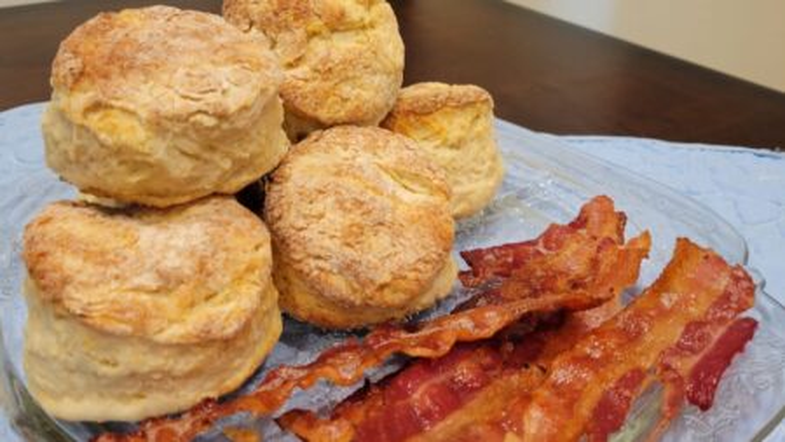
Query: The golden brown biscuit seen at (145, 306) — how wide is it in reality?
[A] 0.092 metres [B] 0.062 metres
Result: B
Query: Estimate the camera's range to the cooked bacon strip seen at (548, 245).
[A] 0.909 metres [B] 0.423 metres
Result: B
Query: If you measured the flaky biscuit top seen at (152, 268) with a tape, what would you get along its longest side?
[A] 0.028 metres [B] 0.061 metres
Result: B
